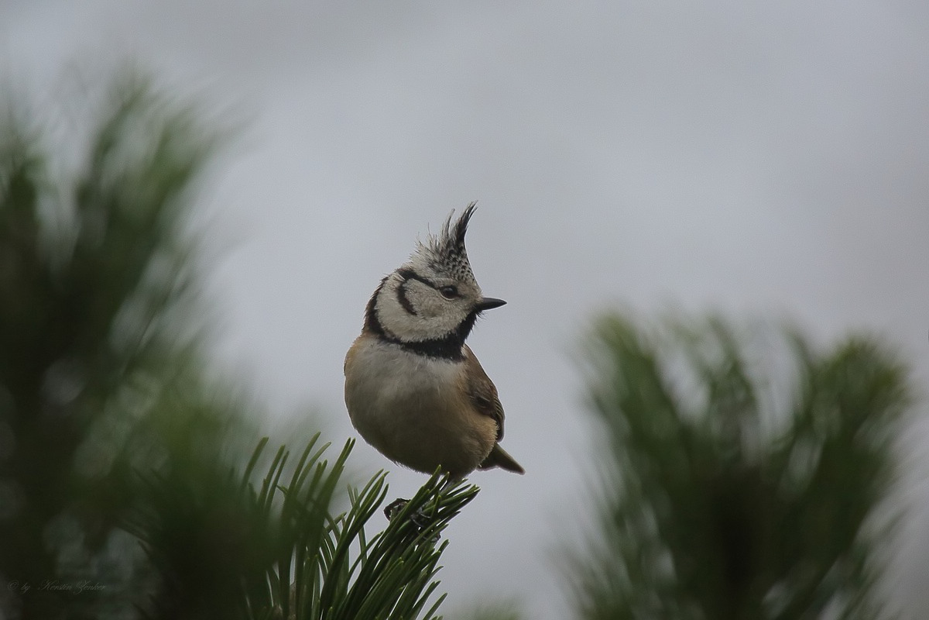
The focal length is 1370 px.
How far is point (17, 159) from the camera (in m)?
0.284
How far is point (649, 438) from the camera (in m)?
0.298
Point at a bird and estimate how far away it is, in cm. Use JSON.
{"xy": [427, 364], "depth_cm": 44.0}
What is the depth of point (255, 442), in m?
0.262
